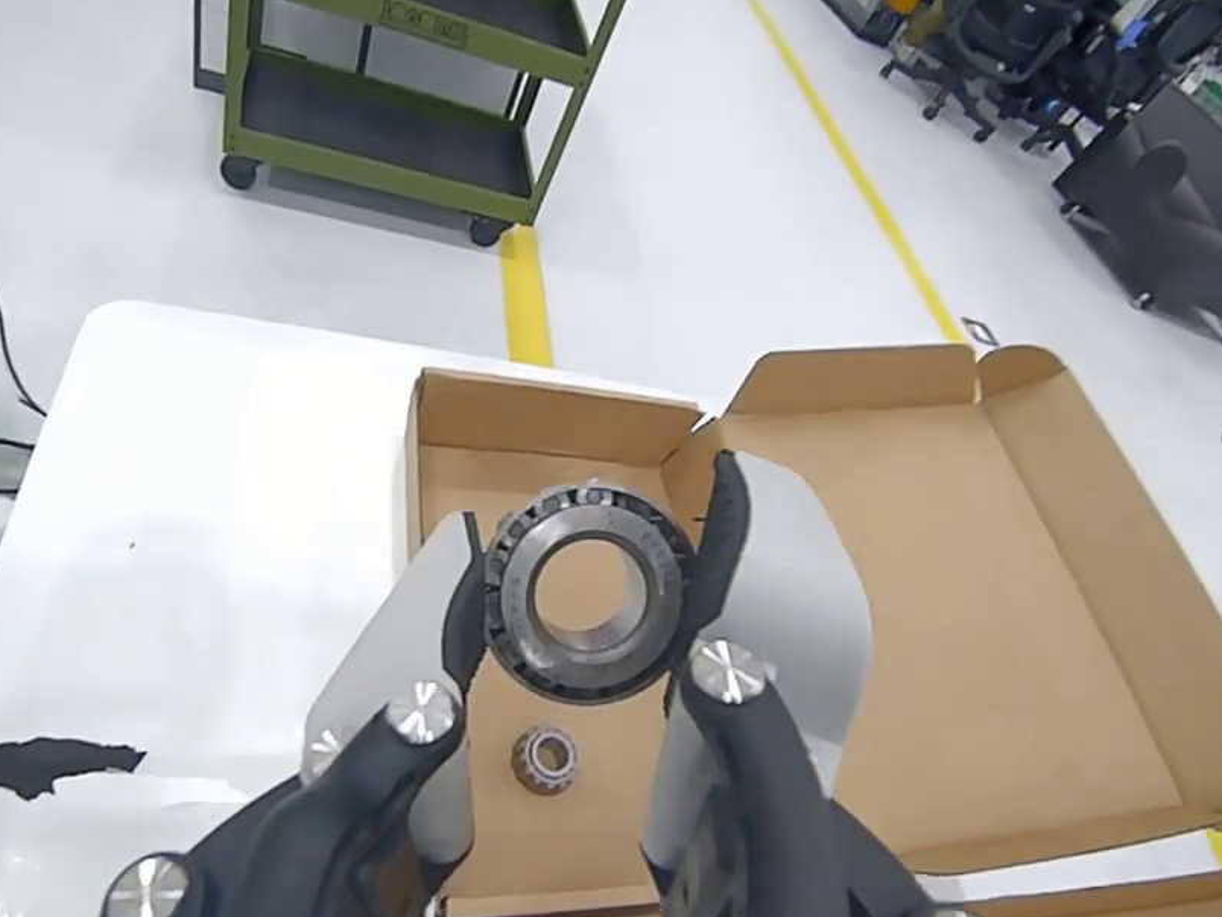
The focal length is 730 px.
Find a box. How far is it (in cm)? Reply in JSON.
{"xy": [1064, 694], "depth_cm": 42.0}
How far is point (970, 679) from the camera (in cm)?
42.4
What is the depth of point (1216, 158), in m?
2.401
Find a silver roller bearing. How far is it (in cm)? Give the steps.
Position in the image: (611, 660)
Endpoints: (566, 699), (601, 483)
Apparent size = sqrt((601 - 566)**2 + (699 - 483)**2) = 219 px
Physical size ~ 3.7 cm
Depth = focal length * physical size / apparent size = 730 * 3.7 / 219 = 12.3 cm
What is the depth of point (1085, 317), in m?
2.543
